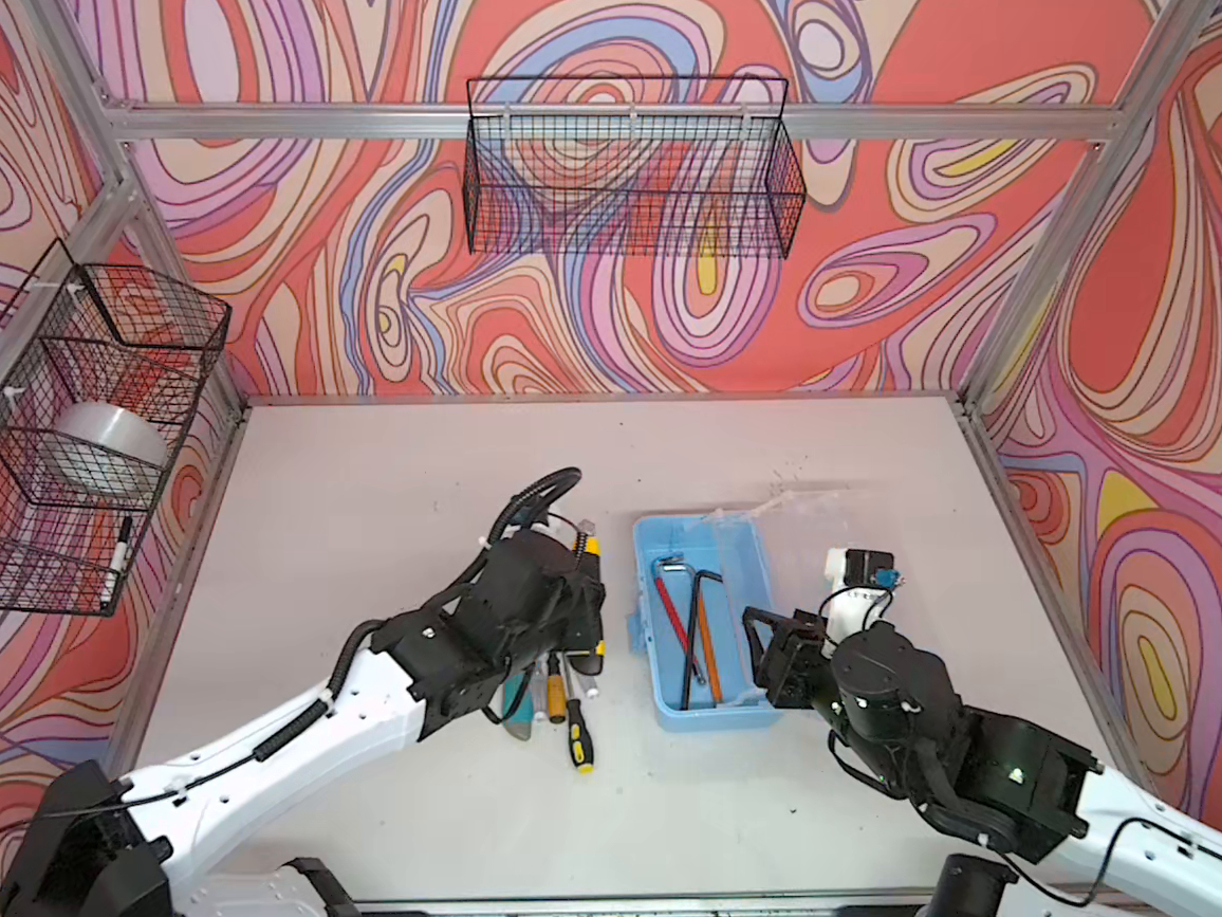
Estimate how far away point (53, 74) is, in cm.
85.1
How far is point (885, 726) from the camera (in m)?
0.528
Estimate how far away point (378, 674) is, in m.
0.534
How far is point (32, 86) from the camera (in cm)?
82.1
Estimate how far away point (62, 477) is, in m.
0.743
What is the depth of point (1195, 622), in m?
0.828
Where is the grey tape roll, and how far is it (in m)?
(111, 453), 0.709 m
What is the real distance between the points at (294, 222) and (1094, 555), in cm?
113.9
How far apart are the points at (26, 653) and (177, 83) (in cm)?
65.8
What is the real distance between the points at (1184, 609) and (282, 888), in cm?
93.8
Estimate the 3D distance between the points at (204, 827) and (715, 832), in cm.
56.5
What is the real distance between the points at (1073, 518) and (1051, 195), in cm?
43.1
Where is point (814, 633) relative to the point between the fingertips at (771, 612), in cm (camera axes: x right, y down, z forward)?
1.3, 0.0, -9.1
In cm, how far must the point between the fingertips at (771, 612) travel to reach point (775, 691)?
10.9
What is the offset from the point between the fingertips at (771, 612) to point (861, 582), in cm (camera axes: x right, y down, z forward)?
4.2, -4.6, -11.8
